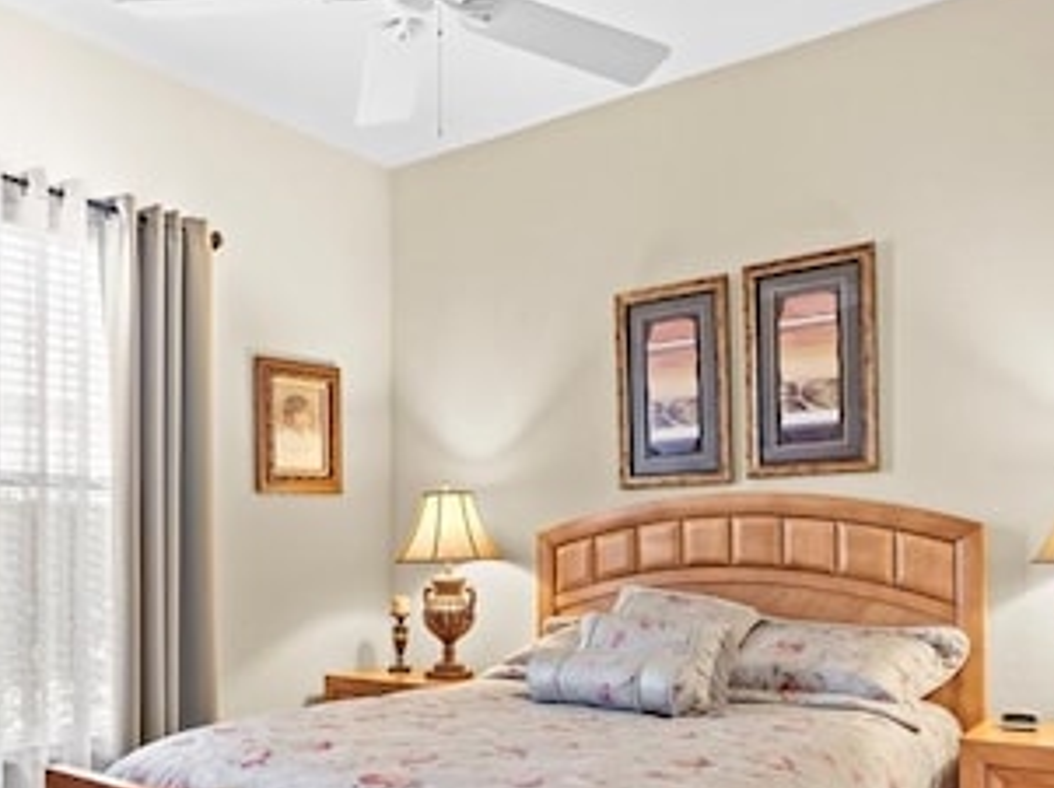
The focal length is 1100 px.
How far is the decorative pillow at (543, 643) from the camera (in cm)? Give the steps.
Opposite edges: (497, 679), (581, 618)
Real span ~ 34.9 cm
Span in the image = sqrt((581 - 497)**2 + (679 - 618)**2) = 104 px
Distance from the camera = focal length * real span / span in the image = 1100 * 34.9 / 104 = 369.1 cm
